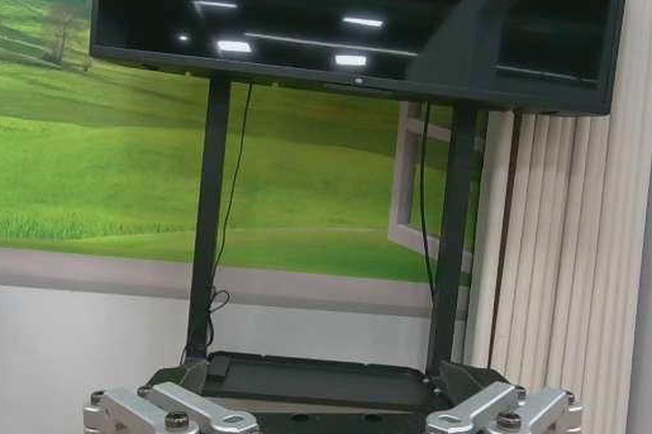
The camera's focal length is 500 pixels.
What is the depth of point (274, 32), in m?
0.884
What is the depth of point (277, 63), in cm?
89.0
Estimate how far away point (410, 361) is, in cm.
120.3
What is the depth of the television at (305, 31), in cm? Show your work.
Real size ≈ 96.0 cm
Opposite edges: (93, 31), (619, 31)
Size in pixels = 619 - 93 = 526 px
Depth = focal length * real size / size in pixels = 500 * 96.0 / 526 = 91.3 cm
